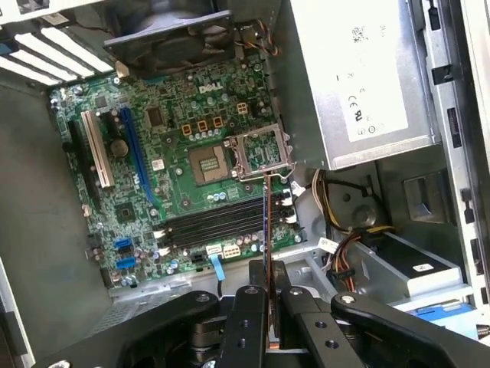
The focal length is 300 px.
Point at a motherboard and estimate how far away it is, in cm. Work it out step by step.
Location: (167, 152)
Opposite edges: (77, 191), (286, 141)
Size in pixels = √((286 - 77)² + (191 - 141)²) = 215 px
True size ≈ 24.9 cm
Depth = focal length × true size / size in pixels = 300 × 24.9 / 215 = 34.7 cm
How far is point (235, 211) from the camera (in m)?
0.354
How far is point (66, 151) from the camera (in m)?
0.345
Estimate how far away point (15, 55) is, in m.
0.257
